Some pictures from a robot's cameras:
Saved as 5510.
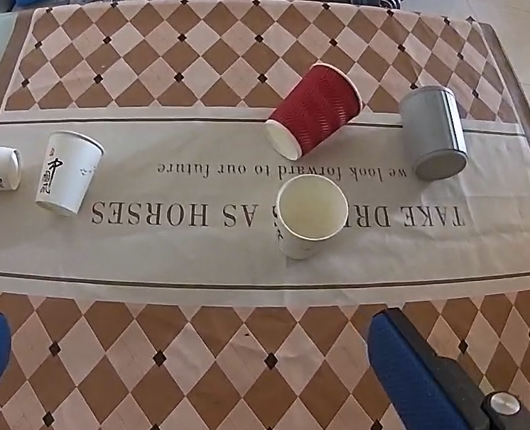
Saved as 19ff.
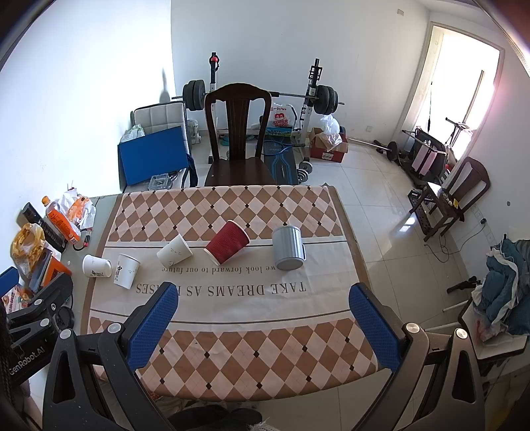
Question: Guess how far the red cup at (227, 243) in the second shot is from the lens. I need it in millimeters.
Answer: 552 mm

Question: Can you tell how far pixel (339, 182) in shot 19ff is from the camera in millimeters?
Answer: 2044 mm

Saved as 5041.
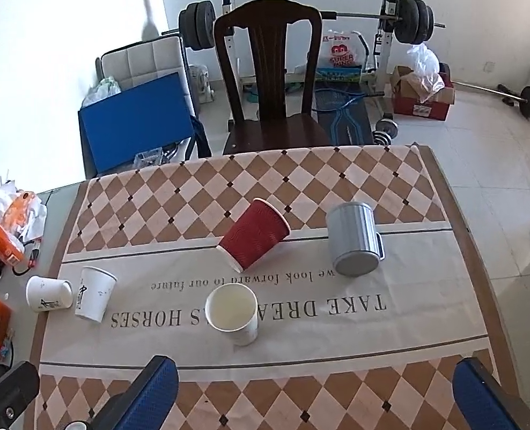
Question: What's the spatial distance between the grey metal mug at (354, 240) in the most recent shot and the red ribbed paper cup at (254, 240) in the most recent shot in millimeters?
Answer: 166 mm

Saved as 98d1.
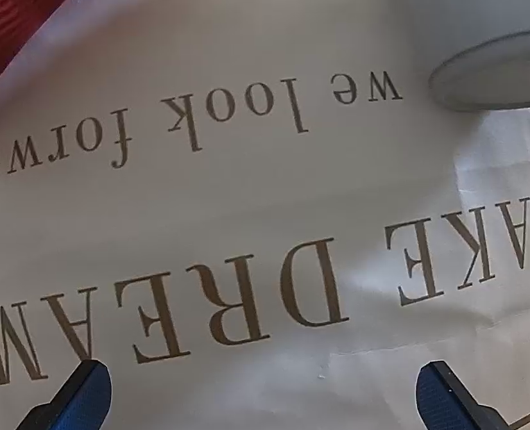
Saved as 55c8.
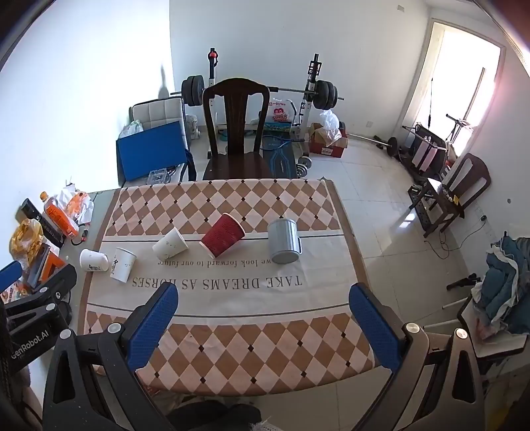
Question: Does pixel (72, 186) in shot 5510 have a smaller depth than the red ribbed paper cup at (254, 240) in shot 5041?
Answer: Yes

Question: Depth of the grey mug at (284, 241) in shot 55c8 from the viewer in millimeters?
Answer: 542 mm

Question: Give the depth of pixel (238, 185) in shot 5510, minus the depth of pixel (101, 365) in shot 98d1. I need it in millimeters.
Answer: 454 mm

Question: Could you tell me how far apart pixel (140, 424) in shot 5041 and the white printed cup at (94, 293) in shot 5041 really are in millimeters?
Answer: 537 mm

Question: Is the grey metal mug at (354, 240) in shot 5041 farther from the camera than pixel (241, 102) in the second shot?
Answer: No

